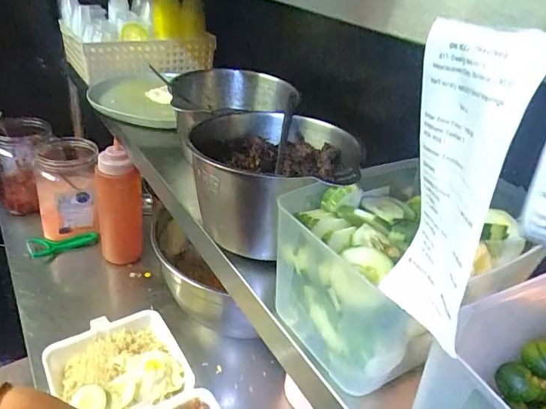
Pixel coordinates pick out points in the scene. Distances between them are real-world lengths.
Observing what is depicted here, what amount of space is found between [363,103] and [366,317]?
1.831 feet

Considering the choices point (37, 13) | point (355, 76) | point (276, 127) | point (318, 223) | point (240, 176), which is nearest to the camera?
point (318, 223)

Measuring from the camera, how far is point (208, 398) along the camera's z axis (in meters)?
0.572

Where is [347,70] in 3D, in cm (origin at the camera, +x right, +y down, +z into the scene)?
(11.5, -20.7, 67.1)

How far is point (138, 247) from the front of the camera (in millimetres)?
798

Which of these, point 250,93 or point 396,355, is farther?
point 250,93

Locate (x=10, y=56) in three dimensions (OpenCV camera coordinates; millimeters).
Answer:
(-575, -326, 896)

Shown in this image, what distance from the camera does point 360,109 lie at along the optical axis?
784 mm

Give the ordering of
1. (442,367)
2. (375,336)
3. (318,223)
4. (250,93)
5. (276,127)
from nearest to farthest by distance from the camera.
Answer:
(442,367) < (375,336) < (318,223) < (276,127) < (250,93)

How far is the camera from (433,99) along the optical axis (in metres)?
0.196

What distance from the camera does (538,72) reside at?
0.150 meters

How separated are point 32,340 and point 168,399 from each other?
0.246m

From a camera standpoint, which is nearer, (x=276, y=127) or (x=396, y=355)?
(x=396, y=355)

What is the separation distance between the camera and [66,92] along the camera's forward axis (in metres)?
0.890

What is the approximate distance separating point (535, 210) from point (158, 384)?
55.5 cm

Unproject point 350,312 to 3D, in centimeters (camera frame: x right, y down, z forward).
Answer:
(5.1, 7.2, 28.7)

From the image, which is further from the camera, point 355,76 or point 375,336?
point 355,76

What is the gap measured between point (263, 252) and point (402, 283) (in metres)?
0.177

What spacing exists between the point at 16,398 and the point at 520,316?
15.43 inches

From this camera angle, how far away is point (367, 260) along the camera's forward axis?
0.296 m

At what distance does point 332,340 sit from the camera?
0.308 m

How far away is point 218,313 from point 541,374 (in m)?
0.406

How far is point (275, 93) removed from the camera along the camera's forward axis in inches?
22.86
